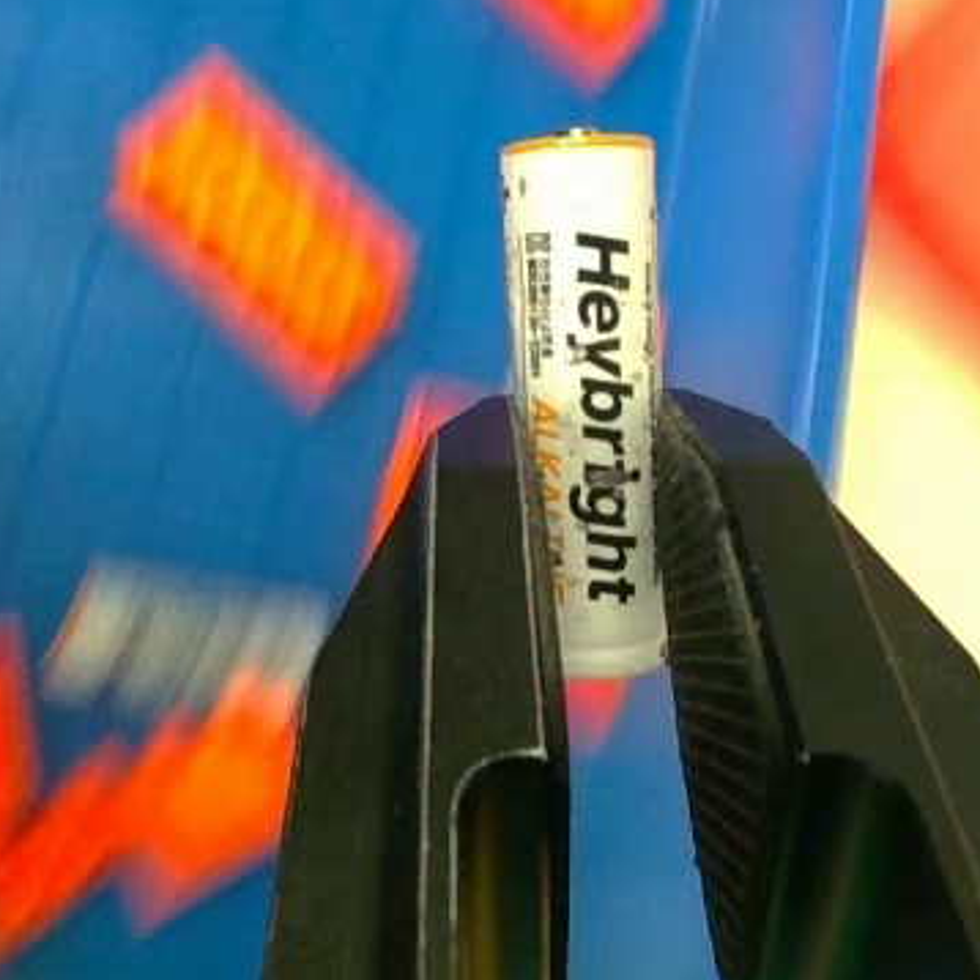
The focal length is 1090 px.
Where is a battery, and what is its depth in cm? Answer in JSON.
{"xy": [581, 187], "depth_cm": 9.3}
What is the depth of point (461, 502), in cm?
7.7
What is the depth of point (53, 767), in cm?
18.3
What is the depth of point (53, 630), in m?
0.19
